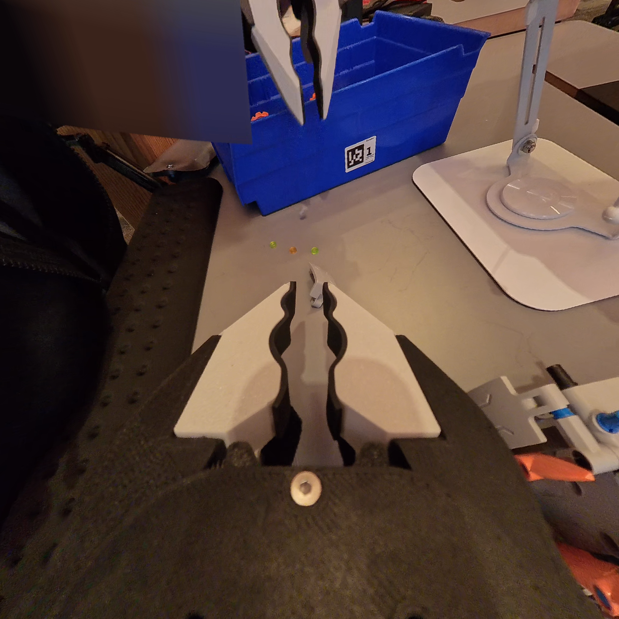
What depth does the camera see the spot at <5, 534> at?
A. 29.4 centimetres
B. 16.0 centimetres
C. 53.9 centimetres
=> B. 16.0 centimetres
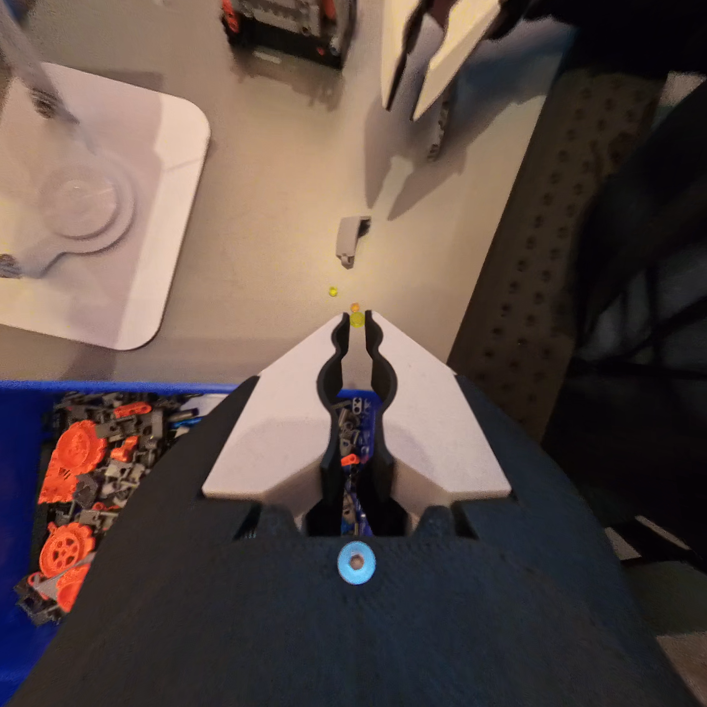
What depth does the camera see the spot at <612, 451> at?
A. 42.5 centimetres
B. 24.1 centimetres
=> B. 24.1 centimetres
